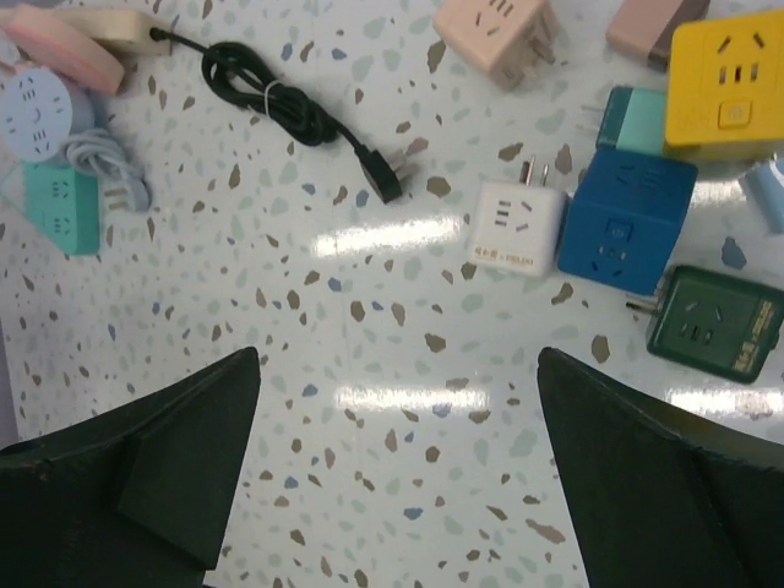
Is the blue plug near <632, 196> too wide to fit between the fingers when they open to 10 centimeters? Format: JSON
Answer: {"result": false}
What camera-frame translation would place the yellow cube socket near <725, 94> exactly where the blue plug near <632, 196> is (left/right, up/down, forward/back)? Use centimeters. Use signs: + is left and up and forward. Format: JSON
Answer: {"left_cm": 2.9, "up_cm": -4.2, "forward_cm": 3.5}
